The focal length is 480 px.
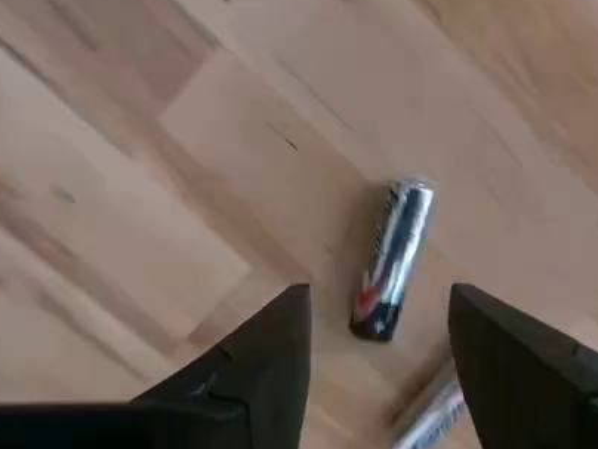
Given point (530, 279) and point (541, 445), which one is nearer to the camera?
point (541, 445)

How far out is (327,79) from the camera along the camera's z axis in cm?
13.1

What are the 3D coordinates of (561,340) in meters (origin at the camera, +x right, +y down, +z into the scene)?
(0.042, 0.018, 0.073)

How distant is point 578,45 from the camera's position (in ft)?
0.406

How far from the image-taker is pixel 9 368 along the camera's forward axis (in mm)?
162

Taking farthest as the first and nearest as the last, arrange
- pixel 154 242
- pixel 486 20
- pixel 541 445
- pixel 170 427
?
pixel 154 242, pixel 486 20, pixel 541 445, pixel 170 427

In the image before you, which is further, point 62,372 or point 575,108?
point 62,372

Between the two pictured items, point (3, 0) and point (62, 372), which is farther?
point (62, 372)

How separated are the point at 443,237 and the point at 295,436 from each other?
0.255 ft

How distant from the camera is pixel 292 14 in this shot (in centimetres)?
12.8

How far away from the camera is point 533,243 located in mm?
139

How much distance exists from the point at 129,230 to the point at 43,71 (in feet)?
0.159

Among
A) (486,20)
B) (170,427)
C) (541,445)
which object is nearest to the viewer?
(170,427)

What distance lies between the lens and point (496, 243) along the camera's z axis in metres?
0.140

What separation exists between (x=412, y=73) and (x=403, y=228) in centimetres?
4.3

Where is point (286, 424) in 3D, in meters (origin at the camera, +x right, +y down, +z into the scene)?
(-0.002, 0.032, 0.078)

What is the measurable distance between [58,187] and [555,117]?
14.3 centimetres

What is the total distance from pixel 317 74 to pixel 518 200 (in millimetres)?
68

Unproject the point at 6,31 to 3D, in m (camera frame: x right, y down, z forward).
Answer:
(-0.078, -0.051, 0.135)

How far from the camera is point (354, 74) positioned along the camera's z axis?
0.131m

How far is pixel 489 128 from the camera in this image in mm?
131

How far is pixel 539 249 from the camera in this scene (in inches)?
5.47

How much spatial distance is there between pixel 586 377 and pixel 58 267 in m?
0.143
